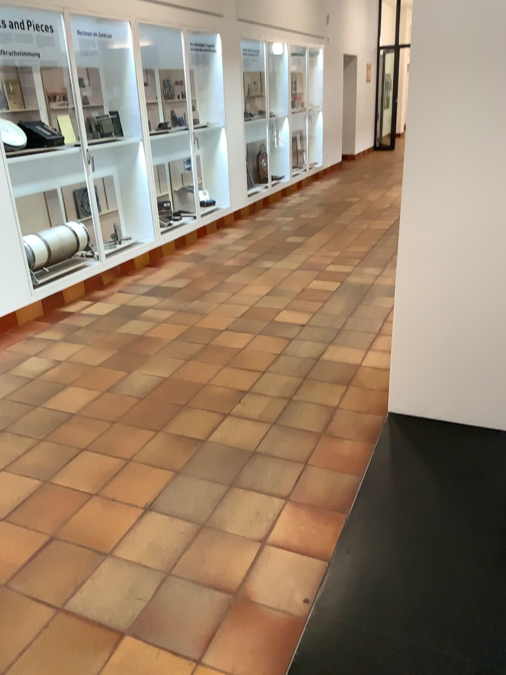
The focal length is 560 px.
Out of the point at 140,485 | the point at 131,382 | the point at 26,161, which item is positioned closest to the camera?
the point at 140,485

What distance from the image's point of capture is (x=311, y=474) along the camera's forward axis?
7.82 ft

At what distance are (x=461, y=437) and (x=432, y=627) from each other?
106cm

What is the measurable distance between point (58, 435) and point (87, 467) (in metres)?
0.35

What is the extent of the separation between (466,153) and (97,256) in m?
3.55

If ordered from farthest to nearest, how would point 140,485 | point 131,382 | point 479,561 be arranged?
point 131,382
point 140,485
point 479,561

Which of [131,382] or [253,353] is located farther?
[253,353]

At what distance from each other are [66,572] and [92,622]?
25 cm

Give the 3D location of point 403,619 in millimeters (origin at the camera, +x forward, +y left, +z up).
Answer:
(1707, -461, -881)

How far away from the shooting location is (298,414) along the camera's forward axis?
9.32 feet

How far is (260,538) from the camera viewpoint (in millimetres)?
2049

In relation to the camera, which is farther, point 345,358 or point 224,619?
point 345,358

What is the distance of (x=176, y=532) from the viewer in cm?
209

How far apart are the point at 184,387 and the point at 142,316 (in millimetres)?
1234

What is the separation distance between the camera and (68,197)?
15.3ft

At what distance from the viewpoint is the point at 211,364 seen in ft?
11.2

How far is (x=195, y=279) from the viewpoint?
4.96 m

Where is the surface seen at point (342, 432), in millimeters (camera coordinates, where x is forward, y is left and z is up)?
(2670, -432, -487)

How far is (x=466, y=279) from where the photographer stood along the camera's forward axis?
2.39 m

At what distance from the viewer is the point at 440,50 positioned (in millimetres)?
2141

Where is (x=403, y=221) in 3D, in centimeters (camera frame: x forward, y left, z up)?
(243, -65, 47)

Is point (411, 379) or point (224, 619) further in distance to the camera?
point (411, 379)

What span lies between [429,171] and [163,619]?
1931 millimetres
